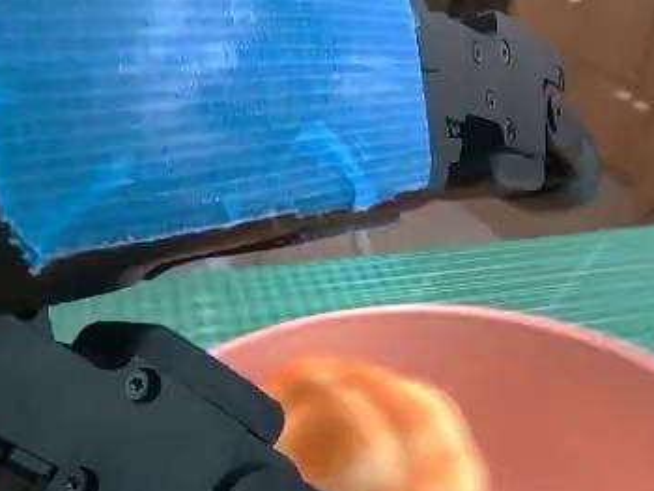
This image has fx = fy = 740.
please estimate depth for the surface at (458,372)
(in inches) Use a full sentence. The estimated depth of the surface at (458,372) from the camera is 9.6 in.
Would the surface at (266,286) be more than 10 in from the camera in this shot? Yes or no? yes
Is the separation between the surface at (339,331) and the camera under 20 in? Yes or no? yes
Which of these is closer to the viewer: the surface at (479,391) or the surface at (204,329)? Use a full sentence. The surface at (479,391) and the surface at (204,329) differ in depth, and the closer of them is the surface at (479,391).
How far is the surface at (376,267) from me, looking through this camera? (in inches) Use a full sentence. The camera sees the surface at (376,267) at a depth of 17.8 in.
